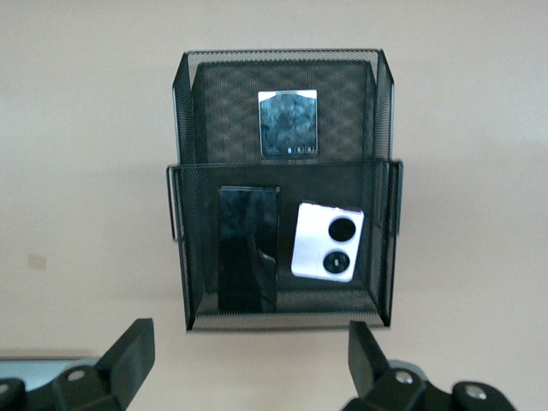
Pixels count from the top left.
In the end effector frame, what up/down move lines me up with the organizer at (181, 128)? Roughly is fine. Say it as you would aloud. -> Up by one hundred twenty-five millimetres.
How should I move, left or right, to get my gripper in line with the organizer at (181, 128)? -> Left.
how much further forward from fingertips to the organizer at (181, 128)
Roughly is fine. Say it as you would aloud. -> Two hundred forty-three millimetres.
